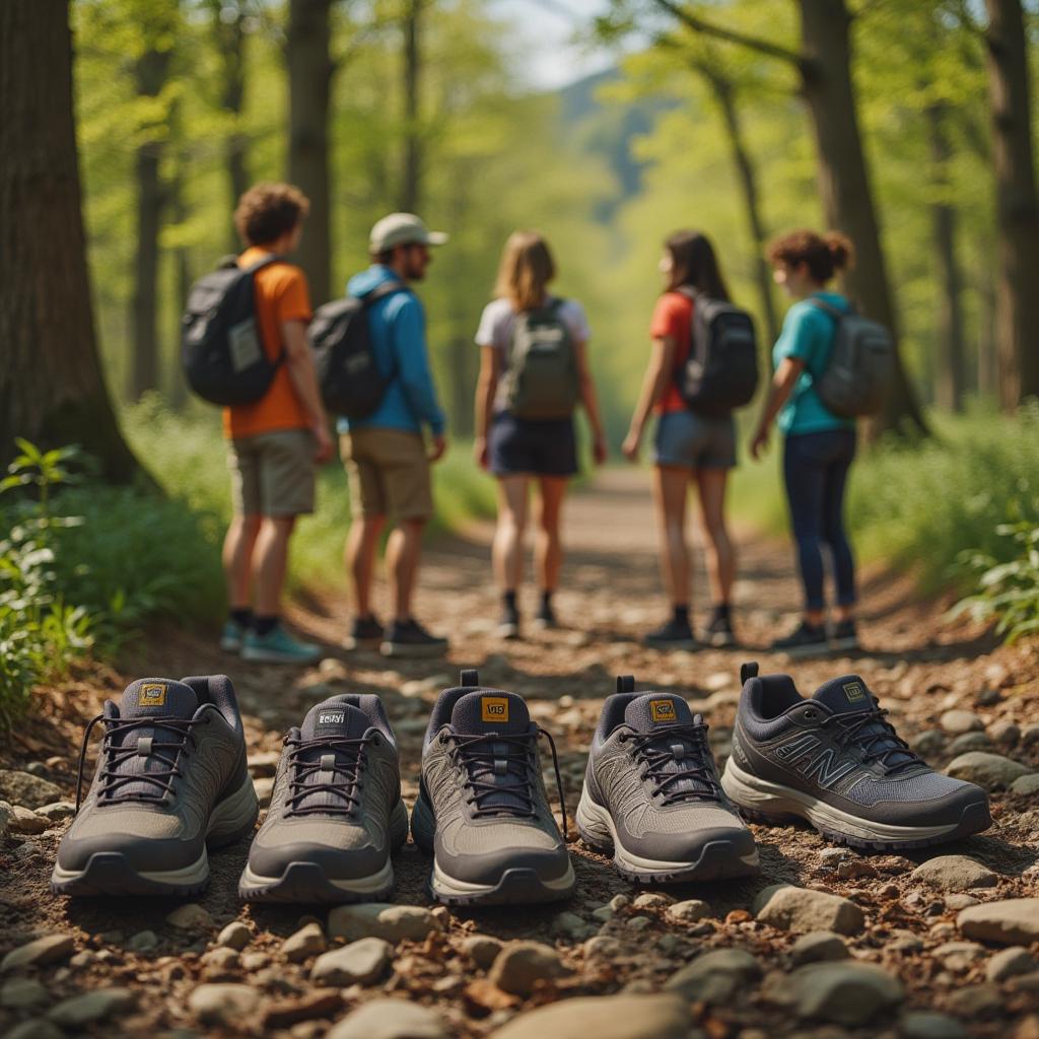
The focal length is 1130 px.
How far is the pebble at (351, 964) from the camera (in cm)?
224.4
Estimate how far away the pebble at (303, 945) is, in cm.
235.9
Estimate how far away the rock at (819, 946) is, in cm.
229.1
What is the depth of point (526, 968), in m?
2.193
